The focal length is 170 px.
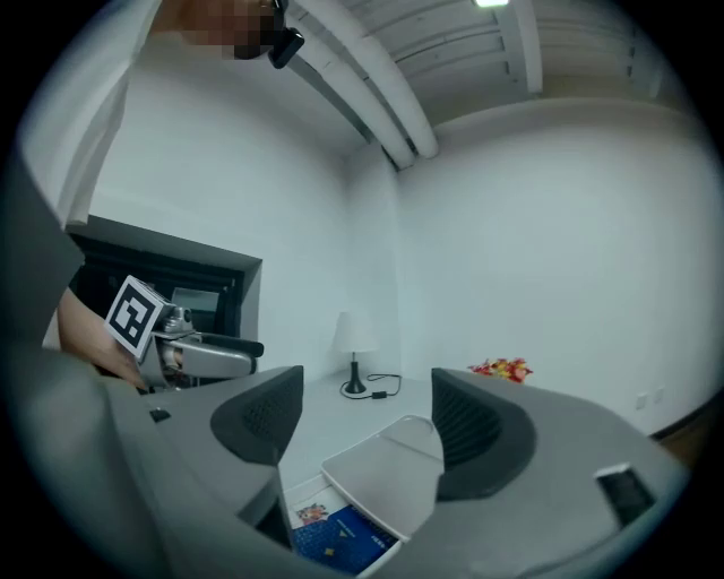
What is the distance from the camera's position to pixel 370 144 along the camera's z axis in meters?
1.304

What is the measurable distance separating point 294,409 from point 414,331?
1125mm

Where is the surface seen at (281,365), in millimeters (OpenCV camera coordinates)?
(-384, 379, 716)

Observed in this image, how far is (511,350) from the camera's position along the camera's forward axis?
73.6cm

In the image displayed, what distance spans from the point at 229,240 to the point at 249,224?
0.134m

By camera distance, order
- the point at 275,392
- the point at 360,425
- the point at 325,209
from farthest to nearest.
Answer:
the point at 325,209, the point at 360,425, the point at 275,392

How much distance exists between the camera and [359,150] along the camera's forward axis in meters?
1.374

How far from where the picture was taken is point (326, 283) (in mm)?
1046

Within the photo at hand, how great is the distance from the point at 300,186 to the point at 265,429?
122.6cm

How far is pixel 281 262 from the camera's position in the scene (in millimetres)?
814

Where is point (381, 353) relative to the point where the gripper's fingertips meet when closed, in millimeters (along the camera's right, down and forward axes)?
(119, 344, 846)

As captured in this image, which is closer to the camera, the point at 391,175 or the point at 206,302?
the point at 206,302

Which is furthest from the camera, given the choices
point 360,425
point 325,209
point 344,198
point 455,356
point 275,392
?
point 344,198

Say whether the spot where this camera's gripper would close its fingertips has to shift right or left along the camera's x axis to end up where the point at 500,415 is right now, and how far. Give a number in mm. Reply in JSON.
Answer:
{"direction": "right", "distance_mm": 52}

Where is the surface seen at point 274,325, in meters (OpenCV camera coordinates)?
(-0.411, 0.184, 0.730)

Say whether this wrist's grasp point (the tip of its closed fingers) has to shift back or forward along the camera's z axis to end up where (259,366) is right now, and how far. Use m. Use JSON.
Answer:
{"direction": "forward", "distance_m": 0.525}

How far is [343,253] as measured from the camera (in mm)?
1216

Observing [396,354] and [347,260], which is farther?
[347,260]

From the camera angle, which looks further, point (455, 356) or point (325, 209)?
point (325, 209)

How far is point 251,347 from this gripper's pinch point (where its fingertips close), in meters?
0.215

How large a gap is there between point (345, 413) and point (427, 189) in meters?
1.475

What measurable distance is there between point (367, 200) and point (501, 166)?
3.351 ft

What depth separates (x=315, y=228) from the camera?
103.8 centimetres

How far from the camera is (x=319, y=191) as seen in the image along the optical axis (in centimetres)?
111.5

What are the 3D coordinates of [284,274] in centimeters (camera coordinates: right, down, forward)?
(-39.7, -5.8, 82.1)

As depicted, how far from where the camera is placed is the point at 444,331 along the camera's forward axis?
3.240 ft

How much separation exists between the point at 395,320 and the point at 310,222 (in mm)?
791
